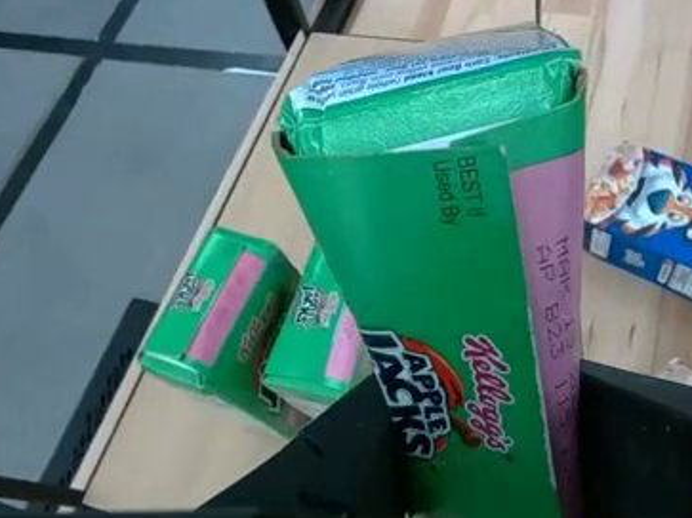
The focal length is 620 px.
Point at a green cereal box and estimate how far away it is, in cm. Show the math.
Location: (216, 330)
Endpoints: (219, 396), (283, 256)
Size in the image = √((283 - 219)² + (396 - 256)²) = 154 px
Actual size ≈ 7.2 cm
Distance from the camera = focal length · actual size / size in the image = 620 · 7.2 / 154 = 29.0 cm
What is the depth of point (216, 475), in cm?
37.7
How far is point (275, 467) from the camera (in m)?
0.068
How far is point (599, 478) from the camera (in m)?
0.082
